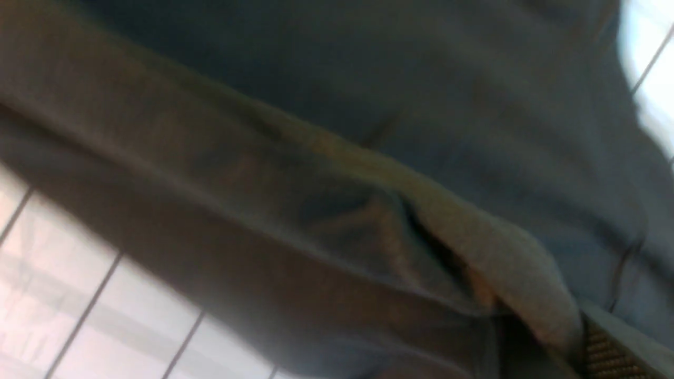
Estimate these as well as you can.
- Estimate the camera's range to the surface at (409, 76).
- 0.242 metres.
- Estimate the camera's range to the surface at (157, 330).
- 0.231 metres.
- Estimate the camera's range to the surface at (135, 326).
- 0.229 metres.
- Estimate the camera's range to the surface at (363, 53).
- 0.235 metres.
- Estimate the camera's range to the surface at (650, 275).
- 0.285 metres.
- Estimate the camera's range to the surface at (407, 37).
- 0.240 metres.
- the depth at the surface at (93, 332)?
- 0.226 metres.
